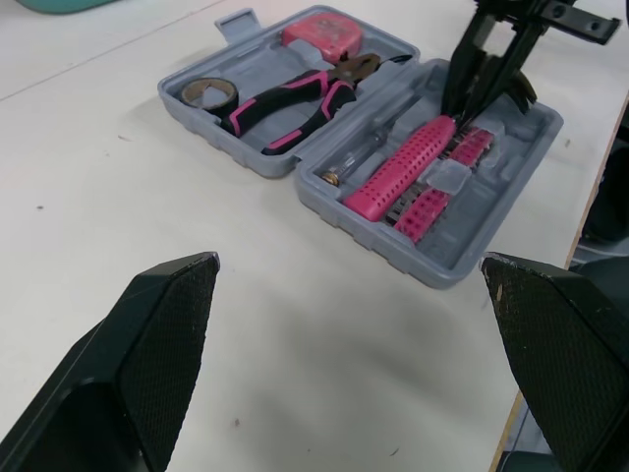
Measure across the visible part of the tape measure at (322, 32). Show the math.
Real span ≈ 6.3 cm
Edges: (295, 22), (360, 47)
Span in pixels = √((360 - 295)² + (47 - 22)²) = 70 px
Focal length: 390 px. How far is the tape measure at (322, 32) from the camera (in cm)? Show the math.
Depth = focal length · real span / span in pixels = 390 · 6.3 / 70 = 35.1 cm
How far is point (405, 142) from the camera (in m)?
0.277
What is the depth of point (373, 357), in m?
0.198
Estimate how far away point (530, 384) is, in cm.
8.2
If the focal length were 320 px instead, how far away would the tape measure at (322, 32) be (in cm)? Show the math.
Depth = focal length · real span / span in pixels = 320 · 6.3 / 70 = 28.8 cm
